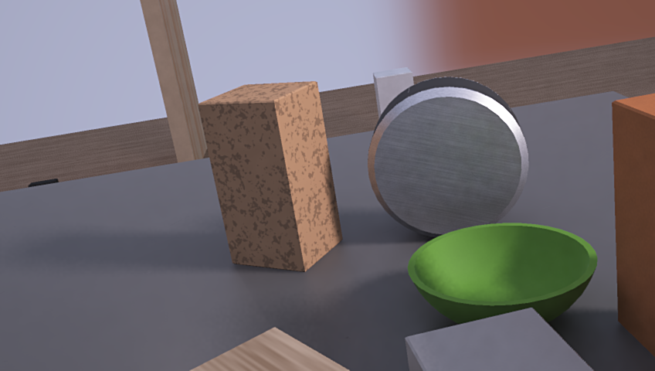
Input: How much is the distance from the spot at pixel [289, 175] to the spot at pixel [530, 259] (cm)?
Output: 13
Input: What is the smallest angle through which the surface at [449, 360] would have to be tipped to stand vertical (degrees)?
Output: 90
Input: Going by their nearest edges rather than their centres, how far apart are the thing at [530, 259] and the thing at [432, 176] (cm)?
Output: 4
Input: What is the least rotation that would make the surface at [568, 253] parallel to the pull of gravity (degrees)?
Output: 28
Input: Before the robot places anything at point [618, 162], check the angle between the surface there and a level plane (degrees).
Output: 90
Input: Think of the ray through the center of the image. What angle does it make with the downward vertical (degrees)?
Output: 71
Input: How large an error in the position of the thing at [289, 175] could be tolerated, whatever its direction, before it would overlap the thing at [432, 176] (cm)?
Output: 2
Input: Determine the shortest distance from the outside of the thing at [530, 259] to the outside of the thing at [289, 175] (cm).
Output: 7
